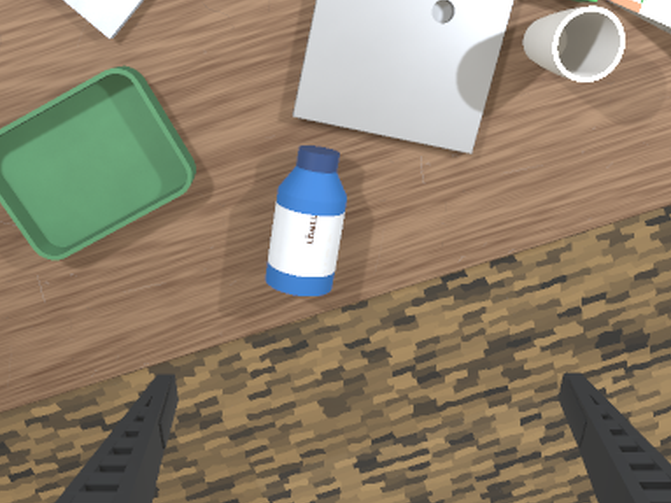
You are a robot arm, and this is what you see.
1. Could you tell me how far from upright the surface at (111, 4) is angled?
90 degrees.
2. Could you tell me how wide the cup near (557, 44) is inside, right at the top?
4cm.
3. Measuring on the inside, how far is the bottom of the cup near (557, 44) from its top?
7cm.
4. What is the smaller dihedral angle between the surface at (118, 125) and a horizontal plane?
0 degrees.
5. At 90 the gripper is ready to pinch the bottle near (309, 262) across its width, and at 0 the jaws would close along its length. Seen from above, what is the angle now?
81 degrees.
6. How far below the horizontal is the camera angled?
70 degrees.
